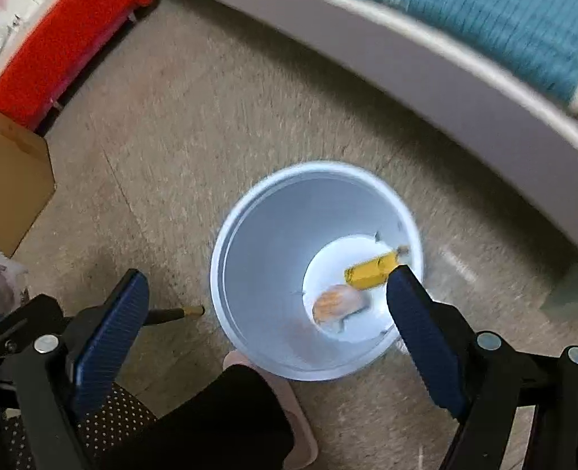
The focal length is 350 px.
Q1. For the surface at x=237, y=233 and the surface at x=378, y=440, which is farther from the camera?
A1. the surface at x=378, y=440

Q2. Find the depth of the surface at x=477, y=173.
A2. approx. 578 mm

Q3. What's the as-the-crow-flies distance from the surface at x=477, y=173 to the surface at x=447, y=45?
A3. approx. 415 mm

Q4. How far is the surface at x=447, y=45 from me, looking through this camera?
A4. approx. 229 mm

Q5. Not the pixel distance, the real one: how far is the surface at x=50, y=176 from the surface at x=148, y=377?
A5. approx. 877 mm

